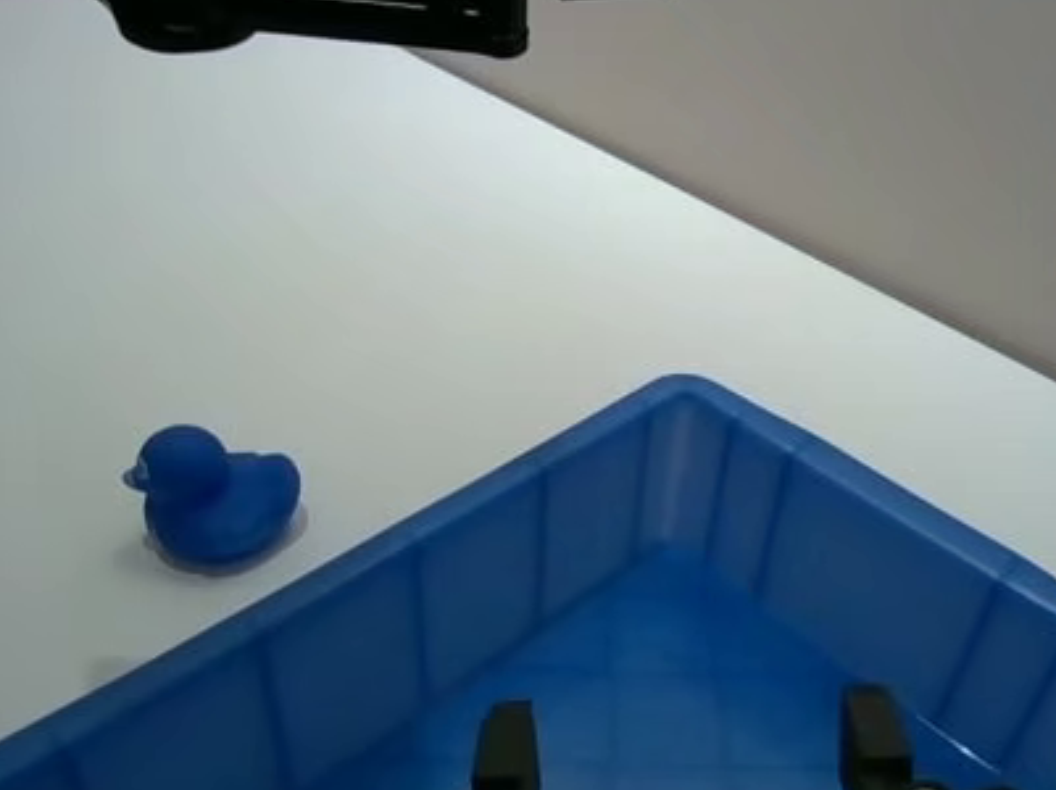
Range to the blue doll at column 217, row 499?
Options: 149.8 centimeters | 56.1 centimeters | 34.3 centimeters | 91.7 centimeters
34.3 centimeters

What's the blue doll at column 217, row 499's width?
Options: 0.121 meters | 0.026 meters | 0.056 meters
0.056 meters

